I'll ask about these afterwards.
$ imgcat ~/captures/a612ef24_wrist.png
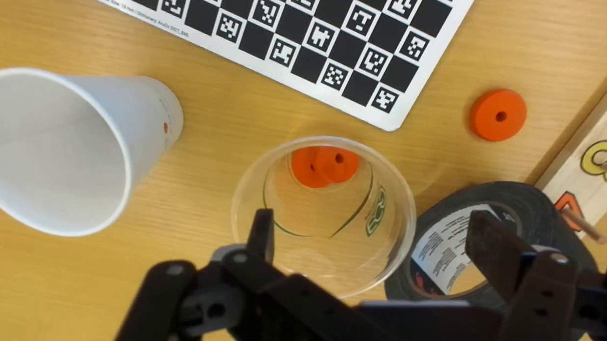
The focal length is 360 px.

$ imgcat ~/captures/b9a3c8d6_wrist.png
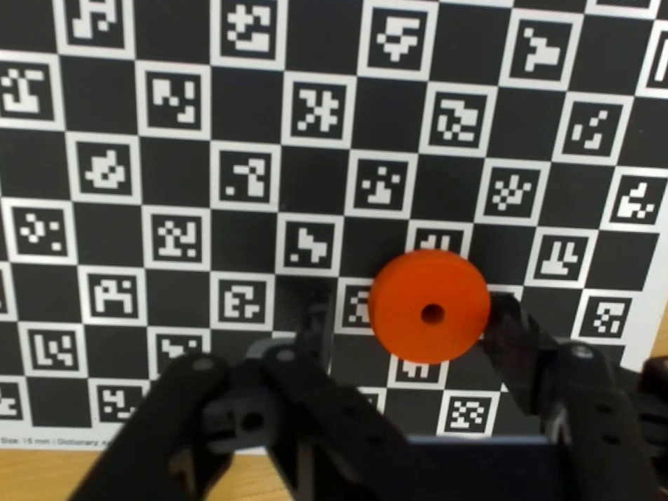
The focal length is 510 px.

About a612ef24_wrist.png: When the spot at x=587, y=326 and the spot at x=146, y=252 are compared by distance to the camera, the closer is the spot at x=587, y=326.
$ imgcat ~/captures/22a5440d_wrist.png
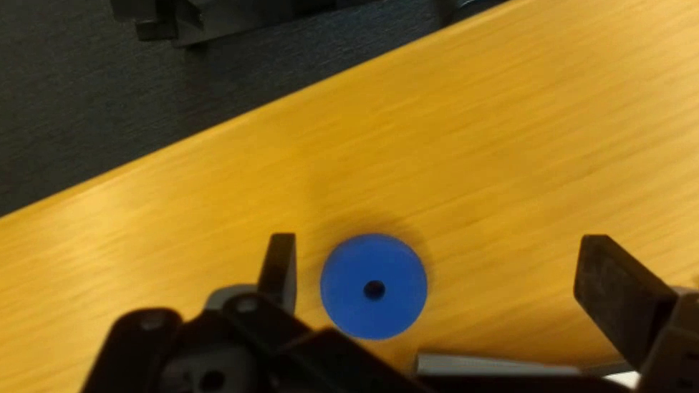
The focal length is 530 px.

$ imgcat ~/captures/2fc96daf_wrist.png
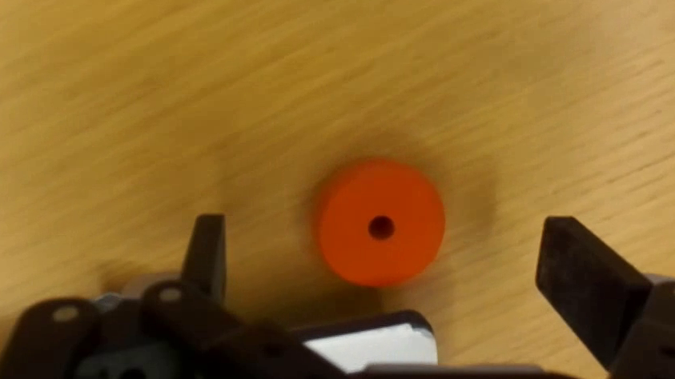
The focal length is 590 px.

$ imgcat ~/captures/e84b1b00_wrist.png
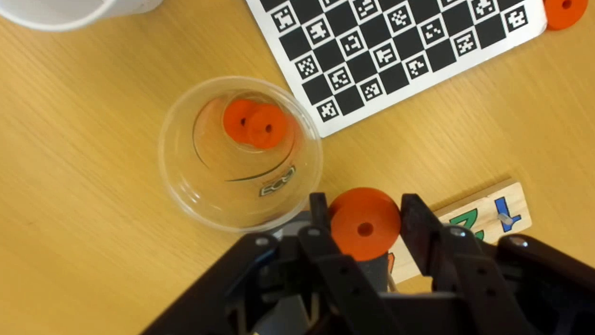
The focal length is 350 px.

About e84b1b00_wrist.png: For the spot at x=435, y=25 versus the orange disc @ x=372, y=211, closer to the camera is the orange disc @ x=372, y=211.
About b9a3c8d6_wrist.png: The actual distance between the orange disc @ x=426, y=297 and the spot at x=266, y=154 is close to 2.5 inches.
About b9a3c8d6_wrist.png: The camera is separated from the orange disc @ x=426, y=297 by 6.1 inches.
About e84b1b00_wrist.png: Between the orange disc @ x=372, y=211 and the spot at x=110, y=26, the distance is 9.9 inches.
